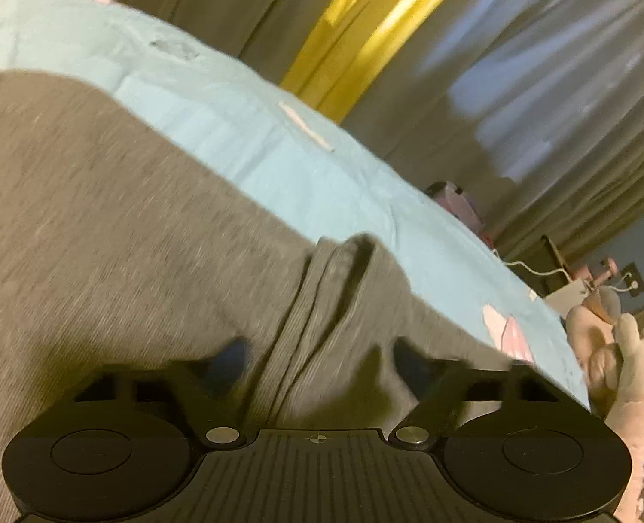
Question: Estimate the distance from the camera to the yellow strip.
Answer: Around 31.5 inches

Question: how far is it the point at column 341, row 204 to the point at column 154, row 97
Answer: Around 7.6 inches

Question: The light blue bedsheet @ column 272, row 152 closer than 8 inches to the lens? (Y/N)
Answer: N

